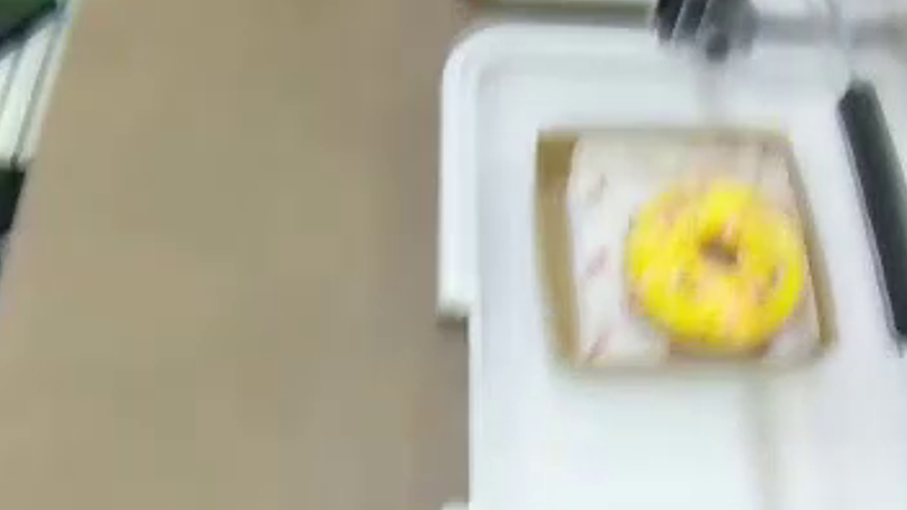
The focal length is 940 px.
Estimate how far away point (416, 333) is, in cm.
46.8
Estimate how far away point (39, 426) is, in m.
0.432
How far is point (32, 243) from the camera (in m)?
0.475
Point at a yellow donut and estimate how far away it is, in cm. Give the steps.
Position in the image: (717, 264)
Edges: (627, 266), (805, 266)
Size in pixels = 805 - 627 = 178 px
Actual size: about 9.2 cm
Depth = focal length * actual size / size in pixels = 940 * 9.2 / 178 = 48.6 cm
